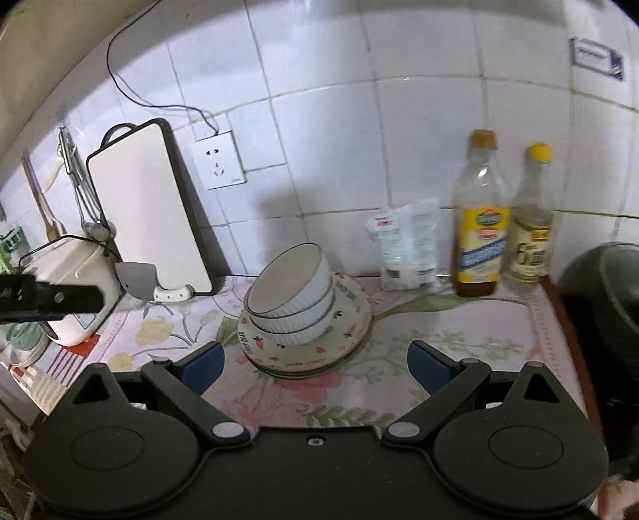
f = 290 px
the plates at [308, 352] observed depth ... 39.8 cm
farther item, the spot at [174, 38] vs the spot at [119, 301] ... the spot at [119, 301]
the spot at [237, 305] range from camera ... 54.2 cm
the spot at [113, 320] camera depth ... 58.0 cm
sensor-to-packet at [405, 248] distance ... 43.7 cm
